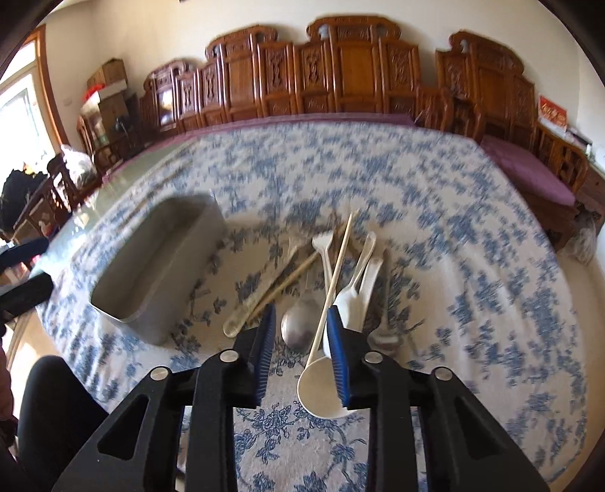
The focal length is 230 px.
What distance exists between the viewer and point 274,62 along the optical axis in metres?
1.01

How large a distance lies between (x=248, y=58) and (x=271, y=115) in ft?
1.44

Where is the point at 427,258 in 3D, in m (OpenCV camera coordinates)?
(0.147, 0.003, 0.243)

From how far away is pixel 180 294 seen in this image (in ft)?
0.76

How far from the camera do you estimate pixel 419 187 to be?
1.124ft

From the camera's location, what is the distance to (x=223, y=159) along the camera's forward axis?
0.53 metres

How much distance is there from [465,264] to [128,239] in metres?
0.44

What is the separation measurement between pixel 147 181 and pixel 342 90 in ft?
3.52

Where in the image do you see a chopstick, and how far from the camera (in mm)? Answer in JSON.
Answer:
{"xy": [333, 288], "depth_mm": 222}

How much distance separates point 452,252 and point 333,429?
0.23 m

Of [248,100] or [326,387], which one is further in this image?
[248,100]

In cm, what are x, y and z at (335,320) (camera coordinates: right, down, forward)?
(1.6, 3.1, 10.7)

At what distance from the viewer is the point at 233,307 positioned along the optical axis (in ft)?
0.77

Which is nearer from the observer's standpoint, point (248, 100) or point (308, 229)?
point (308, 229)

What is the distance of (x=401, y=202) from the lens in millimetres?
319

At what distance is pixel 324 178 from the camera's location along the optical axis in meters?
0.39

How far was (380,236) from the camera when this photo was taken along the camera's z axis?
0.28 meters

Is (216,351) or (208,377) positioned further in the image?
(216,351)
